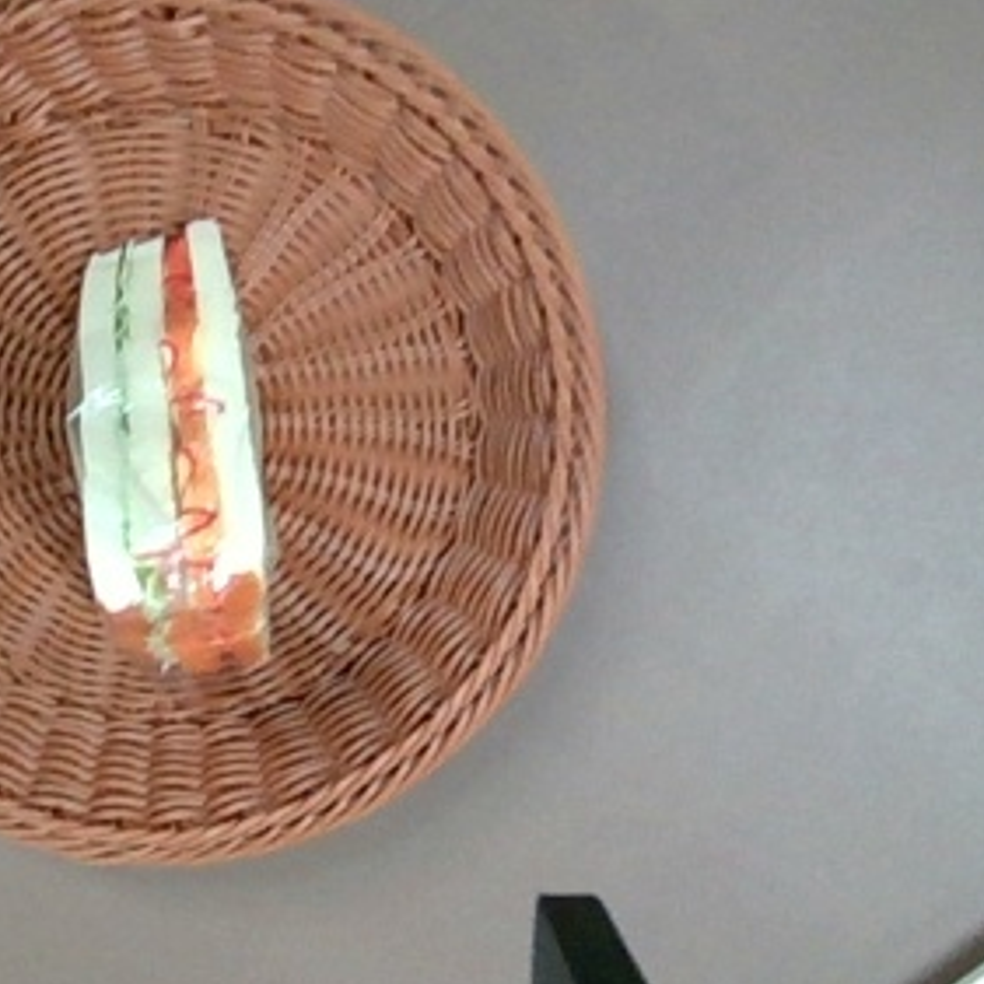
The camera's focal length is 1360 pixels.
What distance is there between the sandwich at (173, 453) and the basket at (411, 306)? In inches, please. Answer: 4.7 inches
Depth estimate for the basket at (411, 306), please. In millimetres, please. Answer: 466 millimetres
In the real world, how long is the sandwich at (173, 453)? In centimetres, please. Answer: 14.1 centimetres
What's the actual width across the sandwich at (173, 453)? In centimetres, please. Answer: 5.2 centimetres
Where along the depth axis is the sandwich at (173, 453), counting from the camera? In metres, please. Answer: 0.385 metres
